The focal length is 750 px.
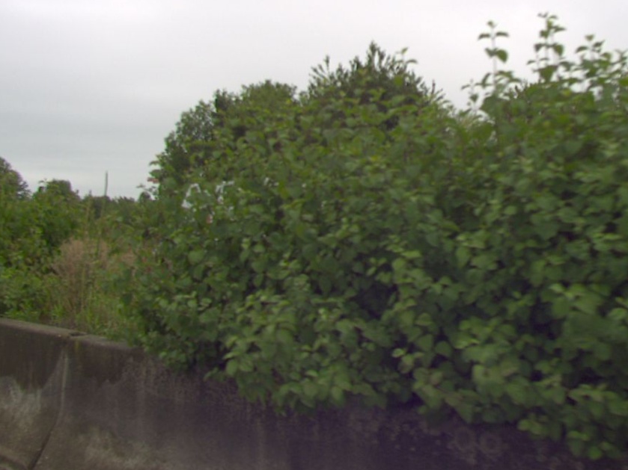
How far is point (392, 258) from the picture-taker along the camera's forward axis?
2.75m

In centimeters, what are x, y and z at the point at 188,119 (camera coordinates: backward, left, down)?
(-5391, 877, -806)

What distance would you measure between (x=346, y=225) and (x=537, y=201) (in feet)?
2.77

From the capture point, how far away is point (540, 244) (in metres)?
2.33

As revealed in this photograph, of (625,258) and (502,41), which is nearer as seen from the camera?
(625,258)

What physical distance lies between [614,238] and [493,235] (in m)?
0.38

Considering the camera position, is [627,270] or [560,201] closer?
[627,270]

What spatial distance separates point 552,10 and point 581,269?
0.89 meters

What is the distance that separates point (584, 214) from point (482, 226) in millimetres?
406

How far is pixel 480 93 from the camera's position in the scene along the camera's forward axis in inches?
124

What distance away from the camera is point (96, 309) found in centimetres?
581

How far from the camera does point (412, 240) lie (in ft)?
8.36

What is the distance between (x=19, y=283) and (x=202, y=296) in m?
1.58

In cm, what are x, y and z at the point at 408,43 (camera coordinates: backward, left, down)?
(-302, -39, -76)

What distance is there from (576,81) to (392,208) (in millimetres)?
867

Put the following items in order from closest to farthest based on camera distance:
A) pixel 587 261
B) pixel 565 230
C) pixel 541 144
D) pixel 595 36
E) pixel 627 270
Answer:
pixel 627 270 → pixel 587 261 → pixel 565 230 → pixel 595 36 → pixel 541 144

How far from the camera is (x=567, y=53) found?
101 inches

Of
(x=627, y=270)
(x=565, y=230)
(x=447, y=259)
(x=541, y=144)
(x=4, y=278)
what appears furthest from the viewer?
(x=4, y=278)

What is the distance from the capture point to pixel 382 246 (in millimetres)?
2718

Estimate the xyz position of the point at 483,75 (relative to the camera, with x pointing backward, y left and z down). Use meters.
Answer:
(-3.12, -0.73, -0.67)

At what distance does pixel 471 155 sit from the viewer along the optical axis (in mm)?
2807

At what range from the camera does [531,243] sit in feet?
7.60

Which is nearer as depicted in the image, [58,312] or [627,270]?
[627,270]
